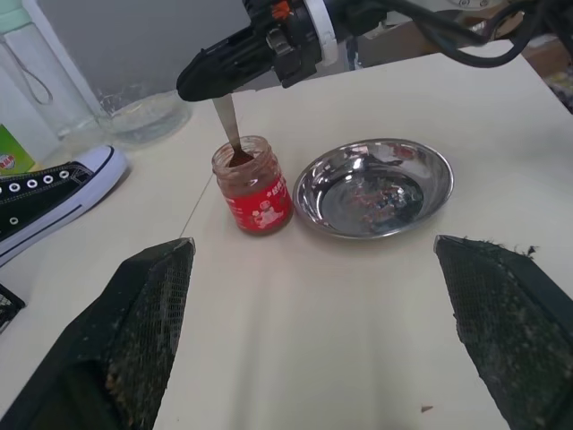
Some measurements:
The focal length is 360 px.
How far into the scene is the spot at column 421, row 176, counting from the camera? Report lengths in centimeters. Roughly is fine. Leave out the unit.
32
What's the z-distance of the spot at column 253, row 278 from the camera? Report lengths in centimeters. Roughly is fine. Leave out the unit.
31
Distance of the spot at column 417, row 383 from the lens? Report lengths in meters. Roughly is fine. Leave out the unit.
0.21
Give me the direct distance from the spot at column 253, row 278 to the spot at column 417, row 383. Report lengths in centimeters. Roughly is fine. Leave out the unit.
15
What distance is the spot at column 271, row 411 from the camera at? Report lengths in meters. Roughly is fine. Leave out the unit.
0.22
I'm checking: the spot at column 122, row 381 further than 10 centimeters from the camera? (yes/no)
No.
